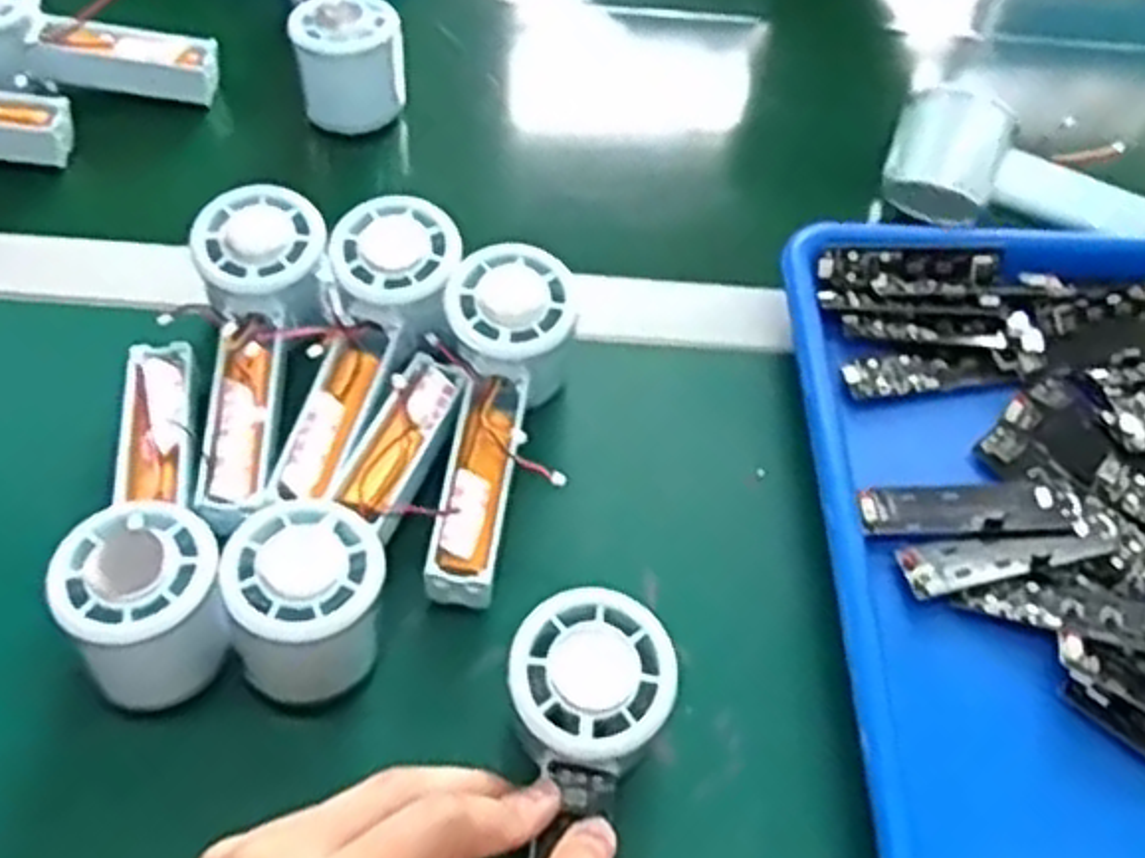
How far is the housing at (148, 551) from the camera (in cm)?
46.5
